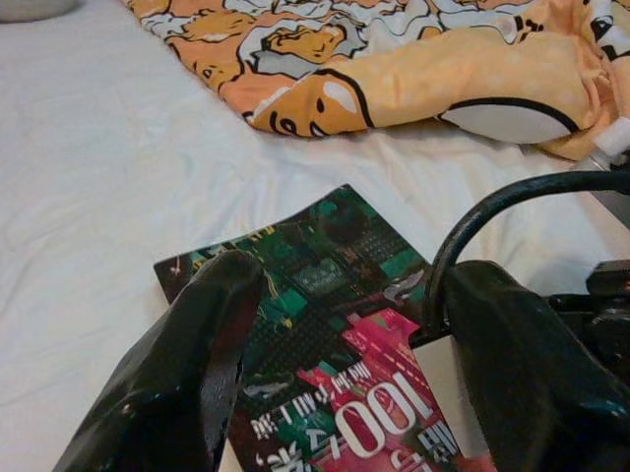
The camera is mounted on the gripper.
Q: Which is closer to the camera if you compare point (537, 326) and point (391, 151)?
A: Point (537, 326).
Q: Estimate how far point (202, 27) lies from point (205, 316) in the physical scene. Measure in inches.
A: 27.6 in.
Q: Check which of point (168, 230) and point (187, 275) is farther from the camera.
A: Point (168, 230).
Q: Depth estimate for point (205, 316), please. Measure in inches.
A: 2.7 in.
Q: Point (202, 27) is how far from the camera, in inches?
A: 25.6 in.
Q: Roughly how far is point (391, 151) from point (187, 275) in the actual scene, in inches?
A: 7.8 in.
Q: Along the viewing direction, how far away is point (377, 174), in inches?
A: 12.7 in.
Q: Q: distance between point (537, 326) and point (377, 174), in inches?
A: 10.4 in.
